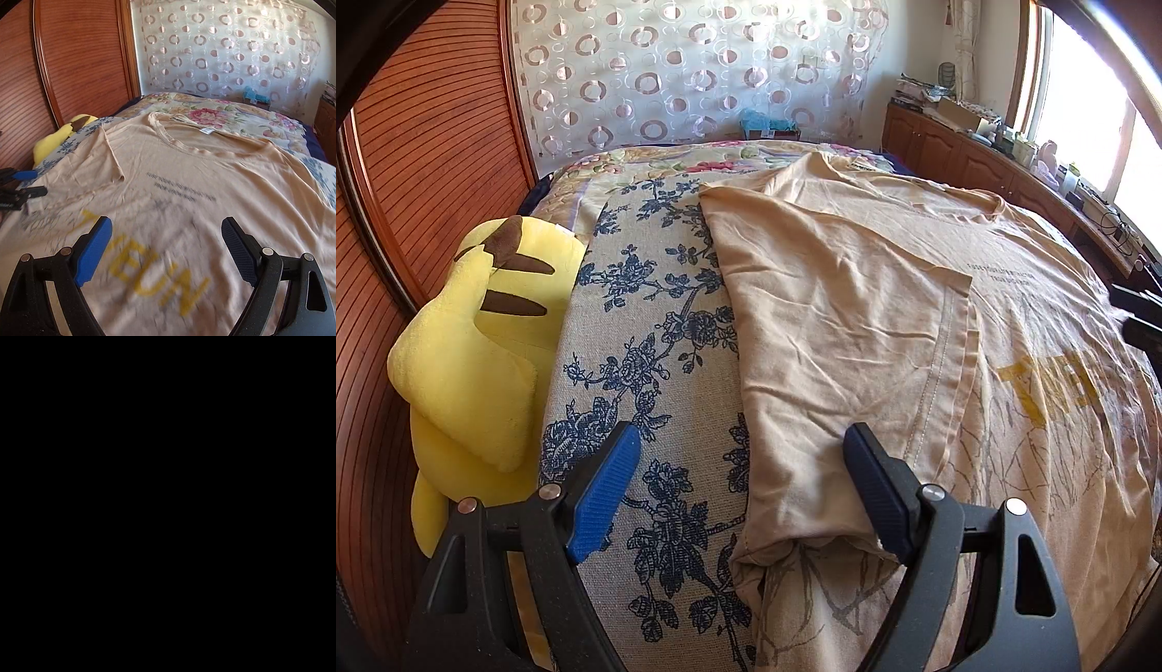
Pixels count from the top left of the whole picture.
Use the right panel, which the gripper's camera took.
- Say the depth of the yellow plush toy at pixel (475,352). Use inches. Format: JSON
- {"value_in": 8.6}
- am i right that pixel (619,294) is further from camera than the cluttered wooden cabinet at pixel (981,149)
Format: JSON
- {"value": false}
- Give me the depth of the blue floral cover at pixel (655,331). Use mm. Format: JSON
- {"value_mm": 153}
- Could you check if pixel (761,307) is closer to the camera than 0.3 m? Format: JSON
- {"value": true}
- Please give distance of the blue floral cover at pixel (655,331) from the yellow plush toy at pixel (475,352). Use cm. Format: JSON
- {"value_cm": 21.3}
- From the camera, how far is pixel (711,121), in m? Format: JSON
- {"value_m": 1.533}
